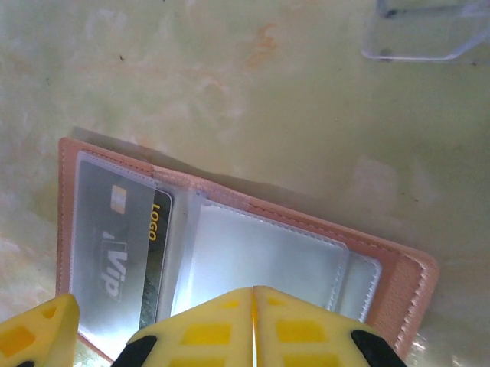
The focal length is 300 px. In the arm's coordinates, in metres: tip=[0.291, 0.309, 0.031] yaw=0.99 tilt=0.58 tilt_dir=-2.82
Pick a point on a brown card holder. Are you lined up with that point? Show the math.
Brown card holder: at (410, 271)
Going straight down, the gripper lands at: (272, 281)
Offset right in the picture ≈ 0.044 m
Offset up in the picture ≈ 0.010 m
Picture right, in the arm's axes = (cos(yaw), sin(yaw)) = (cos(0.99), sin(0.99)) = (0.549, 0.836)
Picture up, in the arm's axes = (-sin(yaw), cos(yaw)) = (-0.836, 0.549)
Move = offset right × picture right + offset up × picture up = 0.044 × (0.549, 0.836) + 0.010 × (-0.836, 0.549) = (0.016, 0.042) m
New position = tip + move = (0.291, 0.309) + (0.016, 0.042) = (0.307, 0.351) m
Distance to move = √(0.016² + 0.042²) = 0.045 m
Lined up (within 0.02 m)? 0.045 ≥ 0.02, so no
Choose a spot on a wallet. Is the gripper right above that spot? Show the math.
Wallet: at (157, 240)
Going straight down, the gripper lands at: (272, 281)
Offset right in the picture ≈ -0.047 m
Offset up in the picture ≈ 0.013 m
Picture right, in the arm's axes = (cos(yaw), sin(yaw)) = (cos(0.99), sin(0.99)) = (0.549, 0.836)
Picture up, in the arm's axes = (-sin(yaw), cos(yaw)) = (-0.836, 0.549)
Move = offset right × picture right + offset up × picture up = -0.047 × (0.549, 0.836) + 0.013 × (-0.836, 0.549) = (-0.037, -0.032) m
New position = tip + move = (0.291, 0.309) + (-0.037, -0.032) = (0.254, 0.277) m
Distance to move = √((-0.037)² + (-0.032)²) = 0.049 m
Lined up (within 0.02 m)? 0.049 ≥ 0.02, so no
